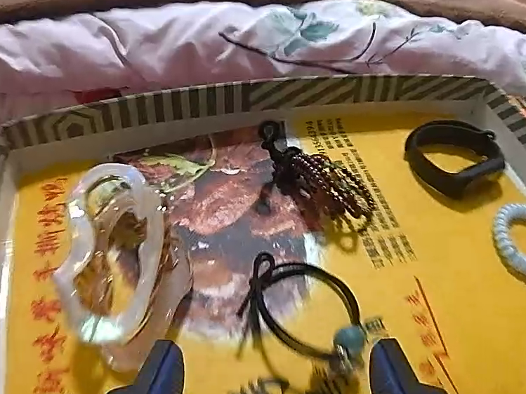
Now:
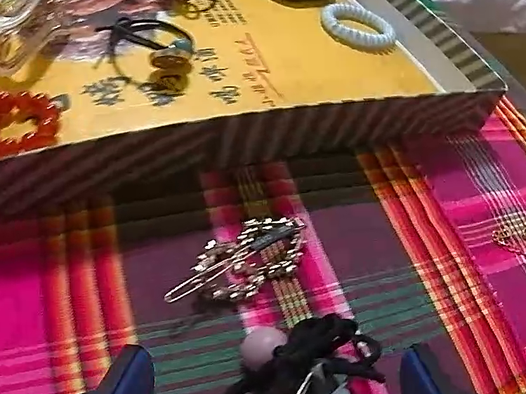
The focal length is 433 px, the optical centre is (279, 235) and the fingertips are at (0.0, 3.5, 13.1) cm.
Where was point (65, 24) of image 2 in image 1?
[184, 254]
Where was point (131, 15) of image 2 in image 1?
[271, 244]
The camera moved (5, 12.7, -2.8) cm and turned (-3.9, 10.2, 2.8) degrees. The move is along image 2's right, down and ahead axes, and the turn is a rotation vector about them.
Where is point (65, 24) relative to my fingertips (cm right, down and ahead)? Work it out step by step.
In image 1: (184, 254)
Lens distortion: too large to triangulate
Estimated depth ~ 21.7 cm
Right of the camera ~ -13.0 cm
Down from the camera ~ -12.9 cm
Offset = (right, down, depth) - fingertips = (-13.0, -12.9, 21.7) - (0.0, 3.5, 13.1) = (-13.0, -16.4, 8.6) cm
If I closed now, would that point be between the fingertips? no
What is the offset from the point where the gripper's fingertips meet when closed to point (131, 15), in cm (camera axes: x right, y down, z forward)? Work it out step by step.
In image 1: (271, 244)
Lens distortion: too large to triangulate
Estimated depth ~ 23.1 cm
Right of the camera ~ -9.1 cm
Down from the camera ~ -13.6 cm
Offset = (right, down, depth) - fingertips = (-9.1, -13.6, 23.1) - (0.0, 3.5, 13.1) = (-9.1, -17.1, 10.0) cm
If I closed now, would that point be between the fingertips? no
